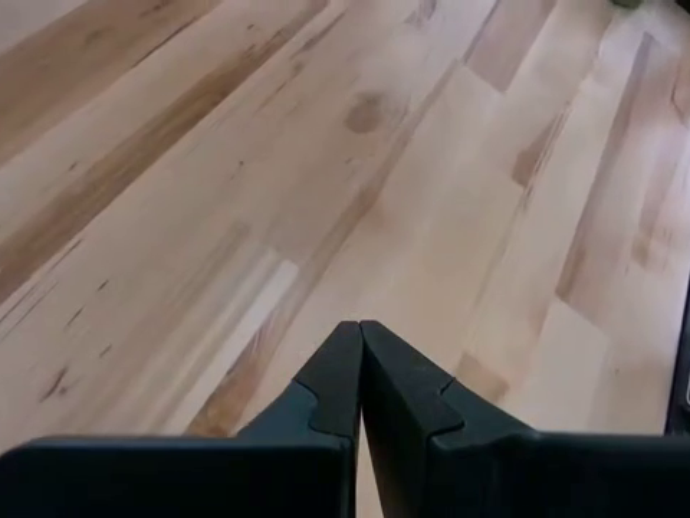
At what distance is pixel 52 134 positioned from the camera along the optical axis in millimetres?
207

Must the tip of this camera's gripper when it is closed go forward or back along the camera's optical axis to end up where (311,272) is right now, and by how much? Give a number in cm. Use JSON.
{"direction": "forward", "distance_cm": 12.2}

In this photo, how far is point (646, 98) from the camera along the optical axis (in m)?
0.413

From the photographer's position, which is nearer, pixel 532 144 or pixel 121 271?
pixel 121 271

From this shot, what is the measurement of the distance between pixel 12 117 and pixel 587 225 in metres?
0.339

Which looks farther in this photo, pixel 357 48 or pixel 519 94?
pixel 519 94

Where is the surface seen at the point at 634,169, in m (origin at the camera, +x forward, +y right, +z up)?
(0.367, 0.222, 0.069)

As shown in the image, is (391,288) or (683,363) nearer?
(391,288)

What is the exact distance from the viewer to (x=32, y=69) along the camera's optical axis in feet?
0.703

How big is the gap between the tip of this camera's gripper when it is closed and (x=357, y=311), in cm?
12.4

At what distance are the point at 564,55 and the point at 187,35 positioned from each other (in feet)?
0.993

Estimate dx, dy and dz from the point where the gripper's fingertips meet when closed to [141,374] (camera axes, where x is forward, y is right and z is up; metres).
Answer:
(0.076, -0.088, -0.027)

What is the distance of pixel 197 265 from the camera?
0.211 meters

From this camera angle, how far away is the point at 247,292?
21.5 cm

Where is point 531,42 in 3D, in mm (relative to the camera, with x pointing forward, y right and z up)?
(379, 148, 173)

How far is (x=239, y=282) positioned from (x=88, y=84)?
0.124 meters

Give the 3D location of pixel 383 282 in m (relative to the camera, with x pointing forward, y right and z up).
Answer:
(0.245, 0.019, -0.012)

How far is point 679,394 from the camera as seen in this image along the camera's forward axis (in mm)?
287

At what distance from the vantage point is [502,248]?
28.5cm

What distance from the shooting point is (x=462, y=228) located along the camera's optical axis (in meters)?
0.279

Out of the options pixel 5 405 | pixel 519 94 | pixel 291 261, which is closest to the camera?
pixel 5 405

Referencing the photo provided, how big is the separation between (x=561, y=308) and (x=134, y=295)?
23.8cm

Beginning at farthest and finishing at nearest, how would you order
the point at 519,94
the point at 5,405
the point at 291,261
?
the point at 519,94 → the point at 291,261 → the point at 5,405

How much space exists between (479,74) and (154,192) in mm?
246

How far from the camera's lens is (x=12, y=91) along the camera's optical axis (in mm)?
207

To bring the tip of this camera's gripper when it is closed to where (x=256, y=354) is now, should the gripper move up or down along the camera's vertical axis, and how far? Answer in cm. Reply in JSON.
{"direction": "down", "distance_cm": 2.3}
